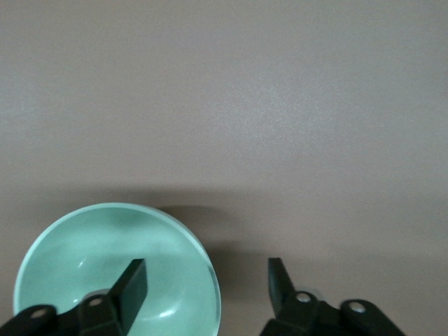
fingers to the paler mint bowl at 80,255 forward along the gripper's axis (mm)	44
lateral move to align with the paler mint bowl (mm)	101 left
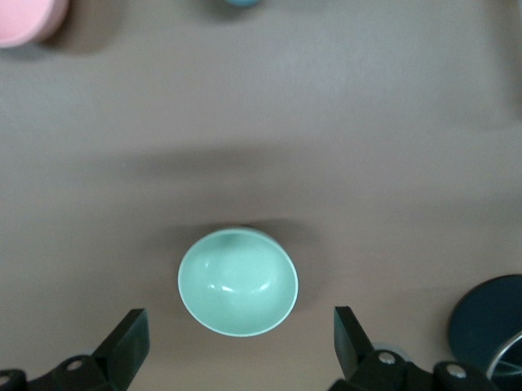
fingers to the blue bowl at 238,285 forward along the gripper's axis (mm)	231
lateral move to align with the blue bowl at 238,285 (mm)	18 left
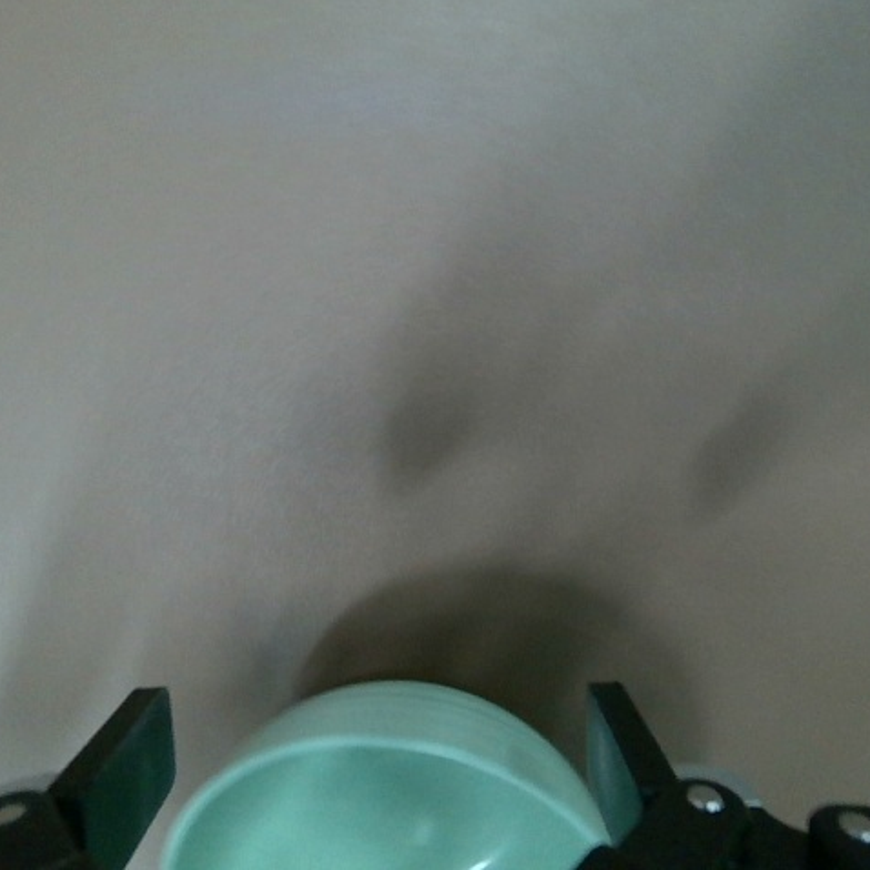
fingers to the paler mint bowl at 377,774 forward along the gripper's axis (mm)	34
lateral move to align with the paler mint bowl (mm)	4 left
